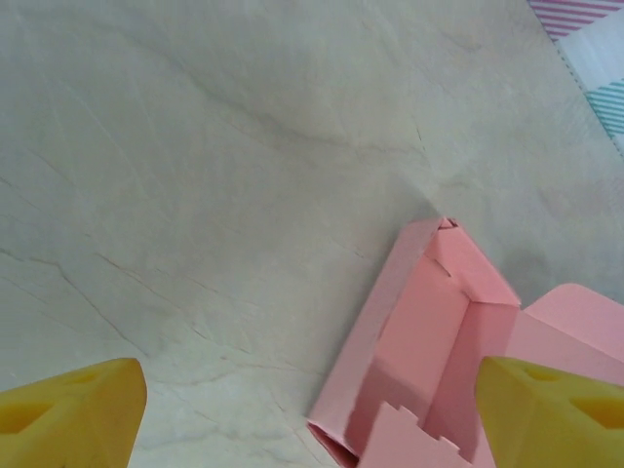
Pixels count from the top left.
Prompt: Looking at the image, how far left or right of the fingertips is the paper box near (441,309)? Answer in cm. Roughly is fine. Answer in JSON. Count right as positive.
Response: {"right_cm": 11}

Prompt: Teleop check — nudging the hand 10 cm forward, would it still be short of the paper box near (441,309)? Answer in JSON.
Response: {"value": true}

